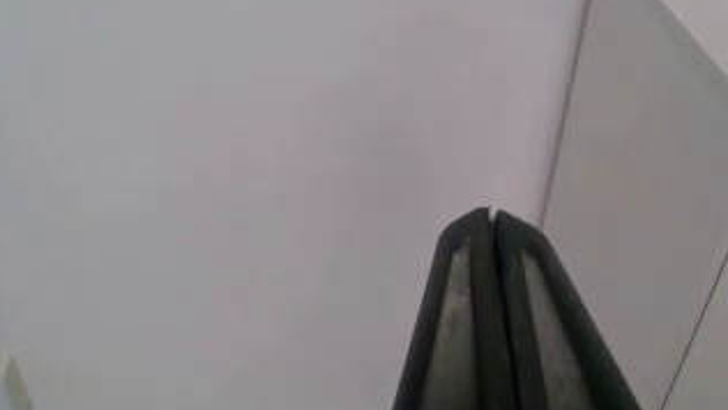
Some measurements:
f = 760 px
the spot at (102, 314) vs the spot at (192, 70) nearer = The spot at (192, 70).
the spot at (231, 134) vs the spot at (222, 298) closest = The spot at (231, 134).
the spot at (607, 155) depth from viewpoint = 59.1 centimeters.
